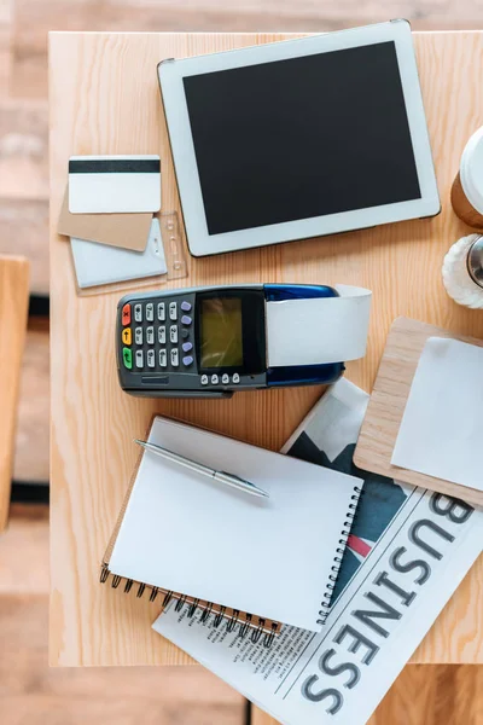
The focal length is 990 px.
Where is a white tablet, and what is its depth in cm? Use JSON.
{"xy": [298, 139], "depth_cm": 93.1}
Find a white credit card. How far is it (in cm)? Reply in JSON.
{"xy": [117, 260], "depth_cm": 95.1}
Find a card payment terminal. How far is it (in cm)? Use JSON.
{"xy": [237, 337], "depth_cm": 88.6}
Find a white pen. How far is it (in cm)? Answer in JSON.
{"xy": [204, 469], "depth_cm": 94.0}
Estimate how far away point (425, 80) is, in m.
0.958
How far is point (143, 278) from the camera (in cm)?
95.6
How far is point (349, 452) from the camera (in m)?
0.956
